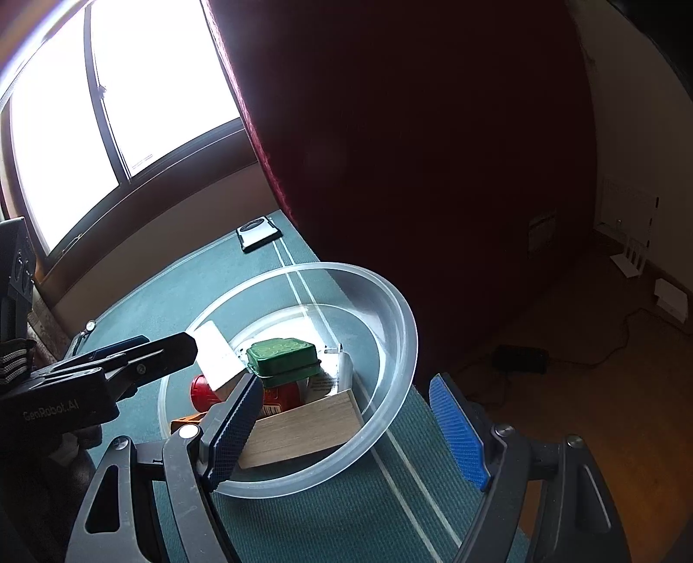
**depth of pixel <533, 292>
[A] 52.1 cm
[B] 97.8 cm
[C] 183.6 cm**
B

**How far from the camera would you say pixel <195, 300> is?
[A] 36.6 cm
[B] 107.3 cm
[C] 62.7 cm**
A

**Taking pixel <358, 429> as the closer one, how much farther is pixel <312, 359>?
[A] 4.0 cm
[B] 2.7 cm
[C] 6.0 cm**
B

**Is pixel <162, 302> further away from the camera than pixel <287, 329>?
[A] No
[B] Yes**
B

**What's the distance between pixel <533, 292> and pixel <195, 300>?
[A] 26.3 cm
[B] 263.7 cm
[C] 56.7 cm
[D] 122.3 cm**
D

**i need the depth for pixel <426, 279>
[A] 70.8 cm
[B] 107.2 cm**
A

